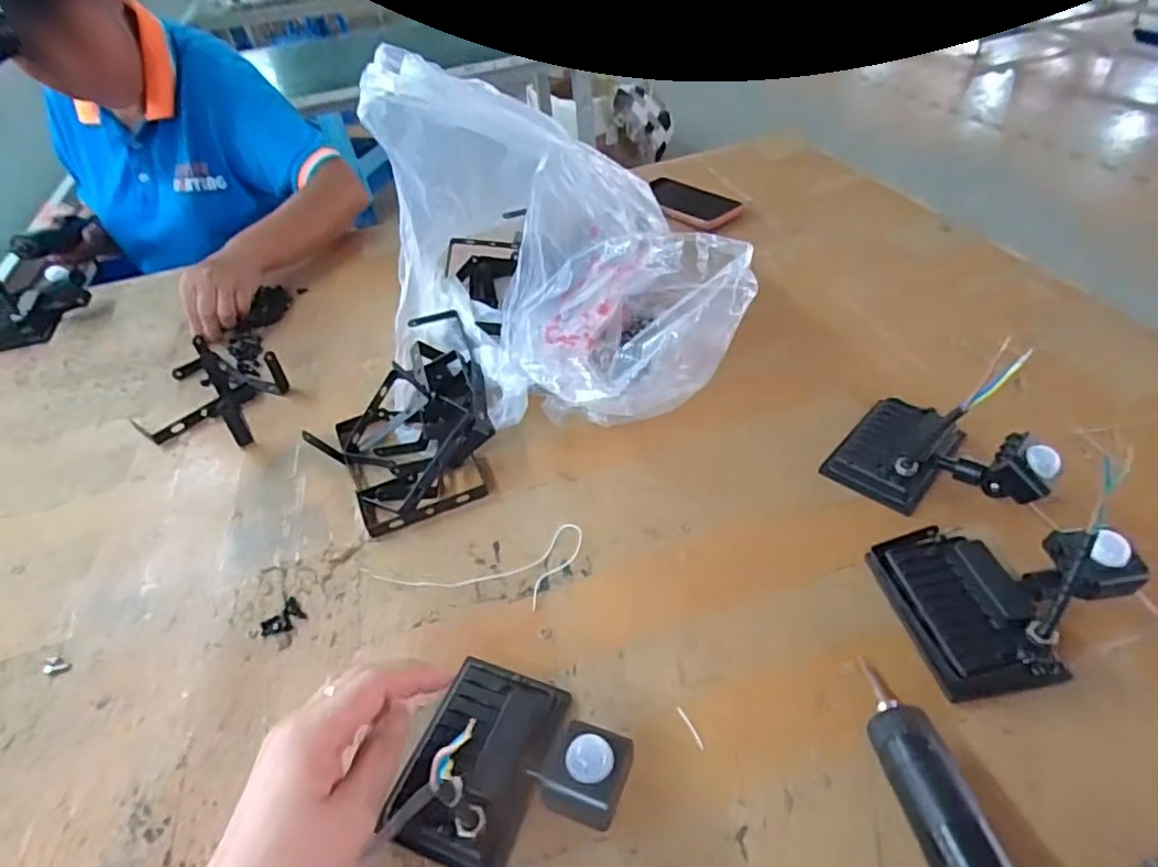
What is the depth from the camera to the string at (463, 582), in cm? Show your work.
Opposite edges: (372, 578), (582, 532)
Physical size across the view ≈ 15.9 cm
Apparent size = √((582 − 372)² + (578 − 532)²) = 215 px
Focal length ≈ 630 px
Depth = focal length × physical size ÷ apparent size = 630 × 15.9 ÷ 215 = 46.6 cm
